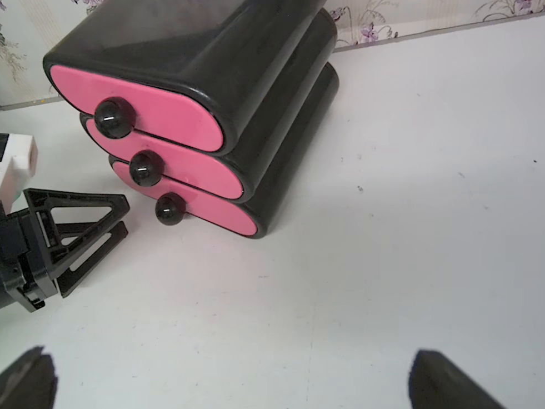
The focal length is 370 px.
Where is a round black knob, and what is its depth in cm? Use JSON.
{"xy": [115, 114], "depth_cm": 27.7}
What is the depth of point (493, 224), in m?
0.318
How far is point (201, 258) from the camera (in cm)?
36.9
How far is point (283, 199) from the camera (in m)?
0.386
